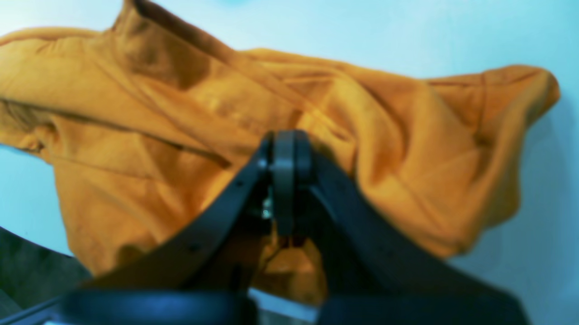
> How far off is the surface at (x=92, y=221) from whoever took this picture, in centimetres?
14.6 centimetres
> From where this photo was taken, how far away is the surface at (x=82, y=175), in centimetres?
14.7 centimetres
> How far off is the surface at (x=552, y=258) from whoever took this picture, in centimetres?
11.2 centimetres
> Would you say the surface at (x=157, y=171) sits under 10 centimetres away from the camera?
no
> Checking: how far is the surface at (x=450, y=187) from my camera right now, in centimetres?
10.4 centimetres
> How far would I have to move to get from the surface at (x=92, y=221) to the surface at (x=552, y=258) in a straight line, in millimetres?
241 millimetres
